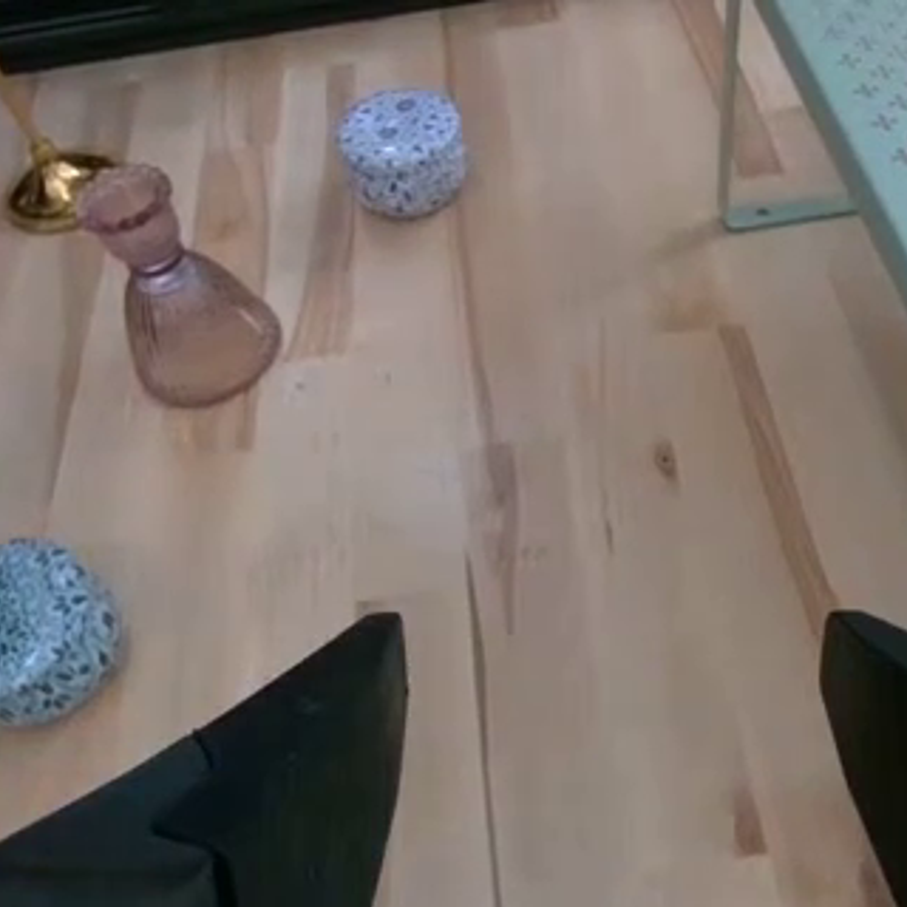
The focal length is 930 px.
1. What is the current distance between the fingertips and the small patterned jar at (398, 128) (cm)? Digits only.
40.0
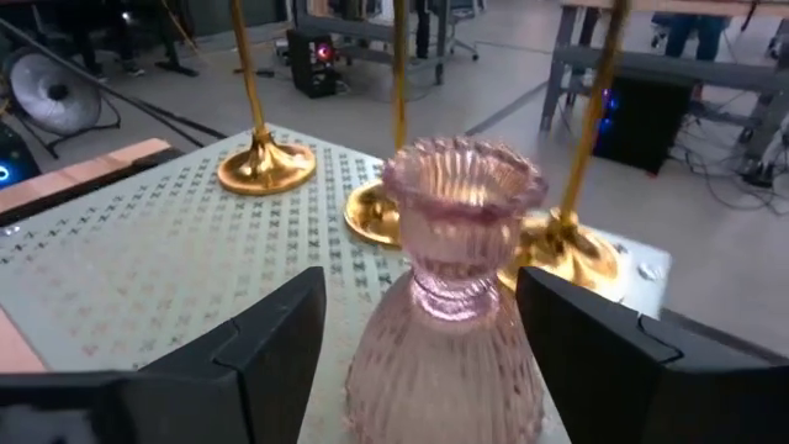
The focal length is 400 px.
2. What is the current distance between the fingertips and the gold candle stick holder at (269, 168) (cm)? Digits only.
19.2
